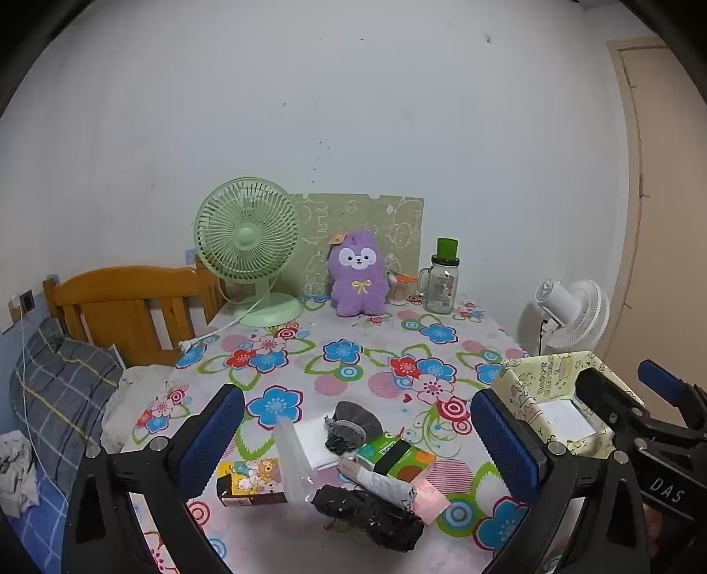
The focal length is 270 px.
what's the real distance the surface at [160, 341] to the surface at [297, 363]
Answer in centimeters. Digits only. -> 63.5
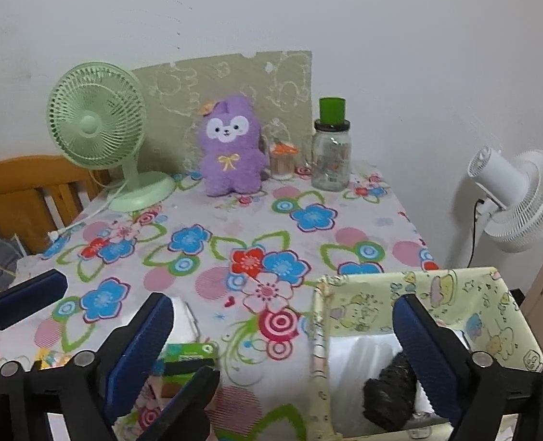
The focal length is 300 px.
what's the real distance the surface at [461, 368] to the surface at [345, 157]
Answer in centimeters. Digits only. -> 54.6
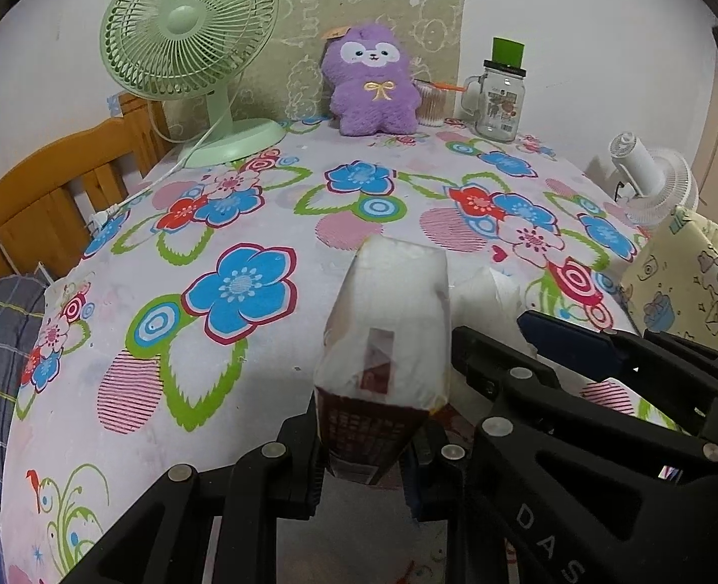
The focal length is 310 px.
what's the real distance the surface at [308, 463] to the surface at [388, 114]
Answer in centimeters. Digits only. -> 45.1
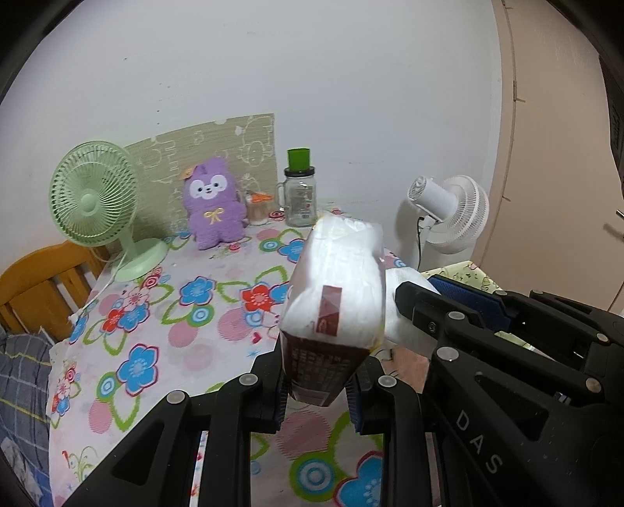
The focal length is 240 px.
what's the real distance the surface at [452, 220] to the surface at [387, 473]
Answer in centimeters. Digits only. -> 79.3
